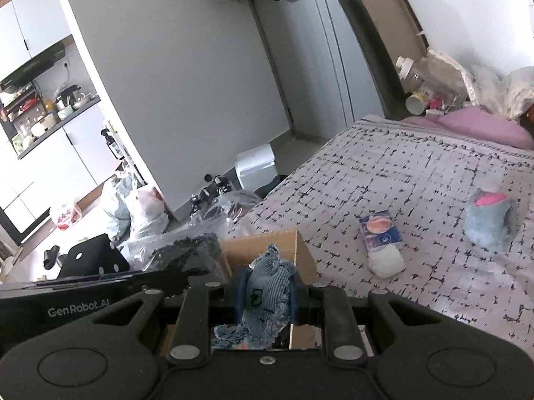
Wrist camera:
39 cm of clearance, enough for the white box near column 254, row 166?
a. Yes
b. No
a. Yes
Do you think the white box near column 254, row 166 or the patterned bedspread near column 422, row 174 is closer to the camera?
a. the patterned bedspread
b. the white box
a. the patterned bedspread
